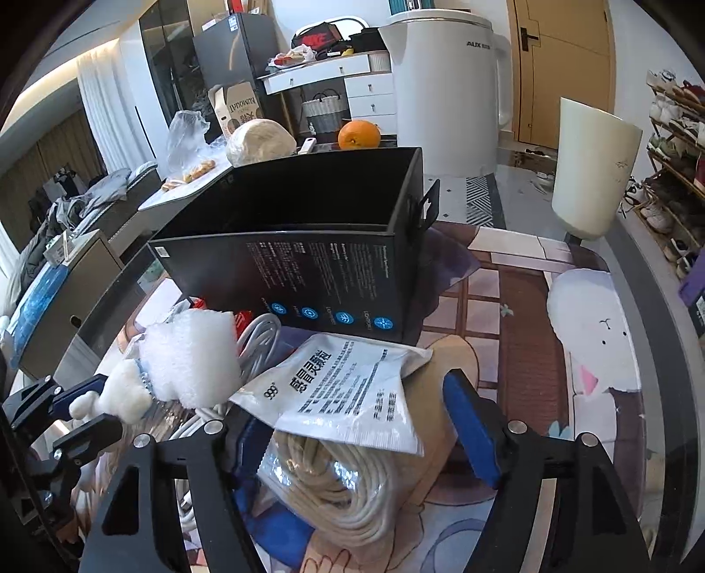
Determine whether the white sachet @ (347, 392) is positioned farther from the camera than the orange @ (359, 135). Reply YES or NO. NO
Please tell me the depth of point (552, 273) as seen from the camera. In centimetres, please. 17.0 cm
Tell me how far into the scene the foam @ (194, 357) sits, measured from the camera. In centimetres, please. 7.9 cm
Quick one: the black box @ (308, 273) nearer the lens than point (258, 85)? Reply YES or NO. YES
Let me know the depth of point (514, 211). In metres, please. 0.234 m
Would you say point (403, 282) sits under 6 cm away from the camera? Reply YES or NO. NO
